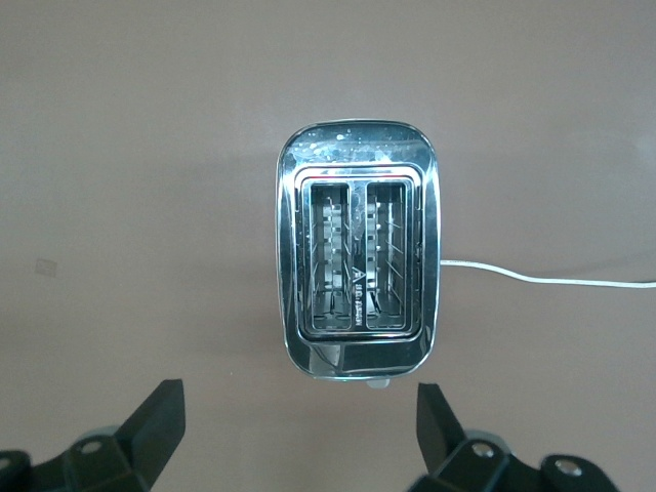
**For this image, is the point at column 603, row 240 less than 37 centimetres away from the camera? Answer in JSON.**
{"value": false}

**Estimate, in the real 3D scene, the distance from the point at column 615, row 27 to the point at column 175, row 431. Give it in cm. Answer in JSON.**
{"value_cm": 68.1}

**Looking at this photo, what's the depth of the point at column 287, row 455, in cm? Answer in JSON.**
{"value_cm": 59.0}

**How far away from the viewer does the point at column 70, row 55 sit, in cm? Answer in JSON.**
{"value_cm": 52.8}

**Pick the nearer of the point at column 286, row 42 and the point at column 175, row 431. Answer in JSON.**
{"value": "point at column 175, row 431"}

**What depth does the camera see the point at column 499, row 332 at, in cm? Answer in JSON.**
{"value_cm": 57.0}

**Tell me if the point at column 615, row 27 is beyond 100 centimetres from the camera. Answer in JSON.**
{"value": false}

